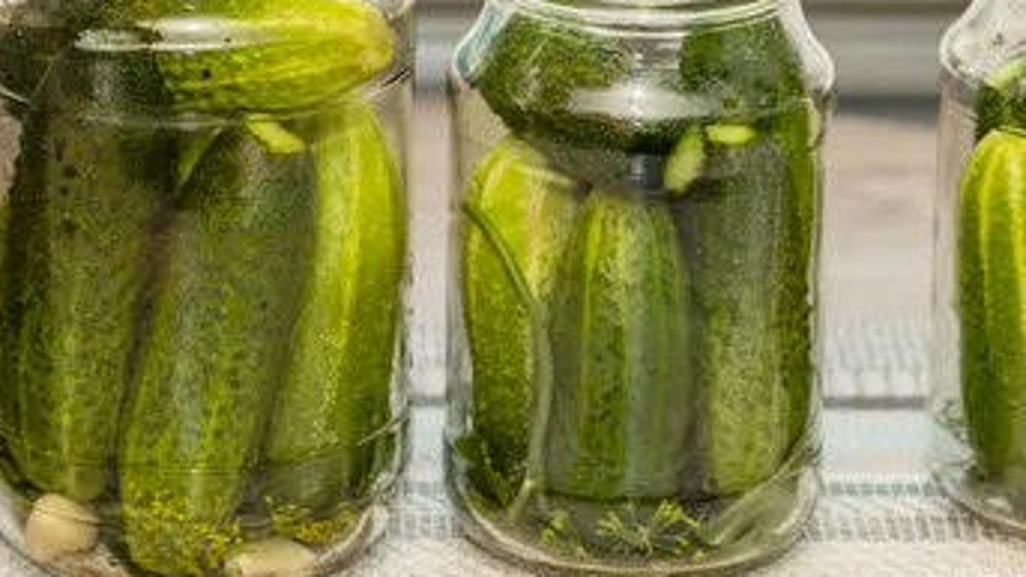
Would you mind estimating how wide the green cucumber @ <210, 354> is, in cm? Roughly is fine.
4 centimetres.
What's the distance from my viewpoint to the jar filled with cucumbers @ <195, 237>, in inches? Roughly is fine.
41 inches.
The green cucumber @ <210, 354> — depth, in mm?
1046 millimetres.
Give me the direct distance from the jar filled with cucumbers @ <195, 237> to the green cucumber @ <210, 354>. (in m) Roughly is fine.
0.03 metres.
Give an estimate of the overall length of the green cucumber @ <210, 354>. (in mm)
116 millimetres.
